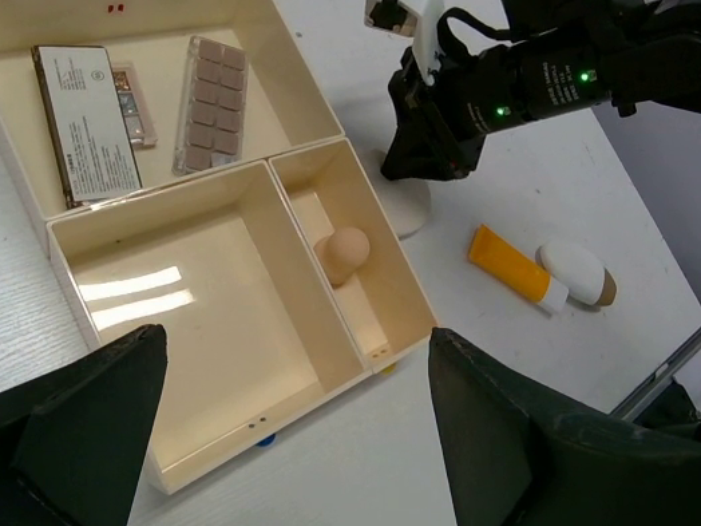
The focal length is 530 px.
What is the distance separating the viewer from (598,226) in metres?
0.650

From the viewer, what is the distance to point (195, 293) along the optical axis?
38.4cm

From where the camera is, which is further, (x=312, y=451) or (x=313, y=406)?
(x=312, y=451)

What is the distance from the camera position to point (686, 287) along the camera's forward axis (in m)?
0.703

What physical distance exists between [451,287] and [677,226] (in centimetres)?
42.5

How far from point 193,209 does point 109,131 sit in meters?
0.080

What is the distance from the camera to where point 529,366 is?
52.7 cm

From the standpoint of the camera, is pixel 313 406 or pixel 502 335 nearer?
pixel 313 406

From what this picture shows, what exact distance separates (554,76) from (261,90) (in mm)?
244

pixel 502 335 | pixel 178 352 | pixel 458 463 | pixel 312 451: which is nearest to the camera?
pixel 458 463

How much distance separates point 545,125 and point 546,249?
0.178 meters

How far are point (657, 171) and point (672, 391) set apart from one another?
0.301 metres

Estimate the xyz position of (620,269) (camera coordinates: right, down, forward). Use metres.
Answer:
(0.320, 0.008, 0.646)

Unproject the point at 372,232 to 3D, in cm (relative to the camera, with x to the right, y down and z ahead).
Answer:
(1.7, -2.4, 42.1)

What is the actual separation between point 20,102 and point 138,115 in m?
0.081

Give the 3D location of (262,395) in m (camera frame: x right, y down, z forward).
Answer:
(-0.066, 0.099, 0.386)

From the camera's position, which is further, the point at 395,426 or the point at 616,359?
the point at 616,359

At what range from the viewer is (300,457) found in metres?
0.387

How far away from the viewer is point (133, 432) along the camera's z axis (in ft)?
0.390

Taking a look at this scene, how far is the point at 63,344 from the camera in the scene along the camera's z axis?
332mm

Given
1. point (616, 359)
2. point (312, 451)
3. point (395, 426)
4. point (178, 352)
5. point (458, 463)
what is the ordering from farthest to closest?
point (616, 359) > point (395, 426) > point (312, 451) > point (178, 352) > point (458, 463)

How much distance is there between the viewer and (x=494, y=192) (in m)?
0.580

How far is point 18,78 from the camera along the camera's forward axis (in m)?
0.367
